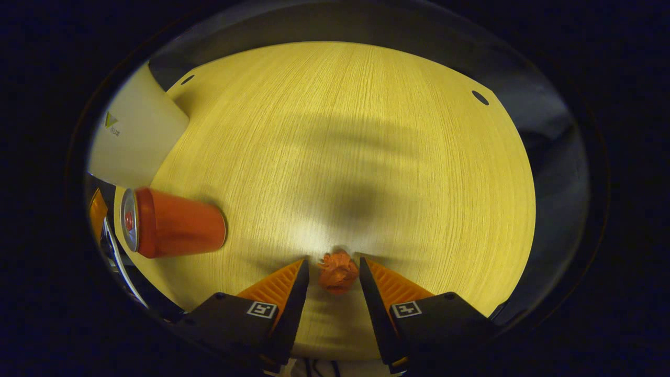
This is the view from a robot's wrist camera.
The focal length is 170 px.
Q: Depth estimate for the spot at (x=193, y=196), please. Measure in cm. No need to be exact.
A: Roughly 16 cm.
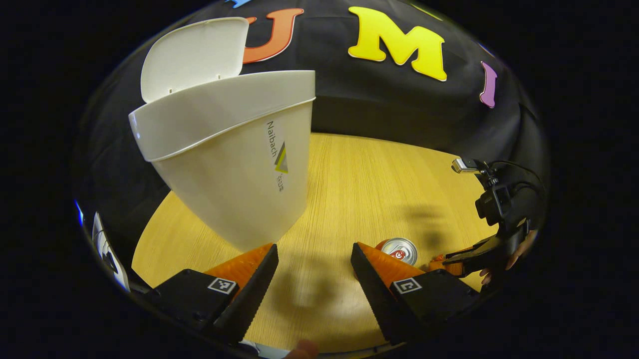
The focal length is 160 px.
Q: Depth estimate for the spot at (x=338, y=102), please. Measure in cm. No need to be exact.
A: Roughly 43 cm.
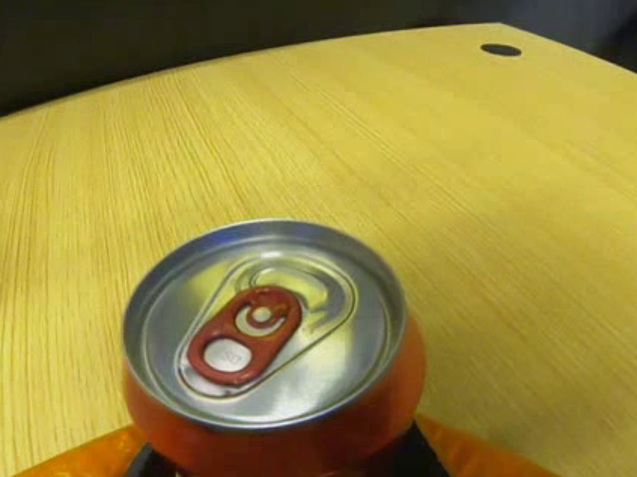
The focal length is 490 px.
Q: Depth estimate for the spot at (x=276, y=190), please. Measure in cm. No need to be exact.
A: Roughly 29 cm.
